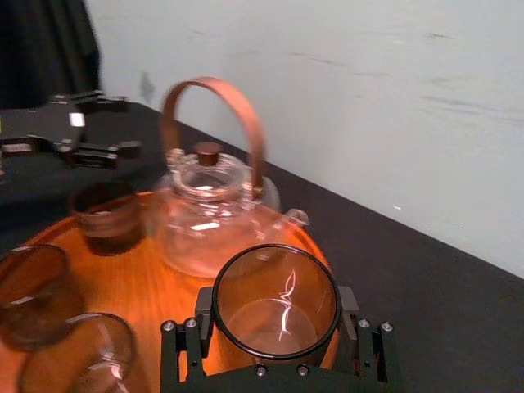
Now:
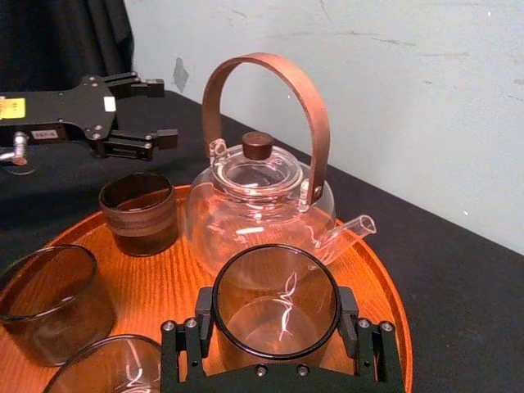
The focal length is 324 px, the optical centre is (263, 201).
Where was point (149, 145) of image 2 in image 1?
[114, 155]
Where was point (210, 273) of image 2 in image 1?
[174, 268]
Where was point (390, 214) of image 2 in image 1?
[335, 211]
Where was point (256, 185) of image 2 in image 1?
[209, 188]
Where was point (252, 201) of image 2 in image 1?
[206, 201]
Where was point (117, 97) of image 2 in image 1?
[85, 112]
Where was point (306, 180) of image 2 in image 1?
[247, 182]
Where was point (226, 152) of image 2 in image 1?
[182, 160]
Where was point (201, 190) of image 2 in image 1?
[162, 195]
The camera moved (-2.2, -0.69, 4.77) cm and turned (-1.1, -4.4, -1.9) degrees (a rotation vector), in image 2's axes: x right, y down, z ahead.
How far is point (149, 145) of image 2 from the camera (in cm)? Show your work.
In image 1: (114, 155)
Lens distortion: small
With the camera's turn undone = (114, 155) rotated by (1.1, 4.4, 1.9) degrees = (144, 146)
Parallax in x = 144 - 149 = -5 px, too small to triangulate
Depth ≈ 28.8 cm
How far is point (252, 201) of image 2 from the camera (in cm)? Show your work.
In image 1: (206, 201)
Lens distortion: small
With the camera's turn undone = (206, 201) rotated by (1.1, 4.4, 1.9) degrees = (231, 193)
Parallax in x = 231 - 252 = -21 px
Pixels from centre = 231 - 263 = -32 px
Depth = (focal length * move right - pixels from centre * move ahead) / parallax = (324 * (-2.2) - (-32) * 4.77) / (-21) = (-712.8 - (-152.64)) / (-21) = -560.16 / (-21) = 26.7 cm
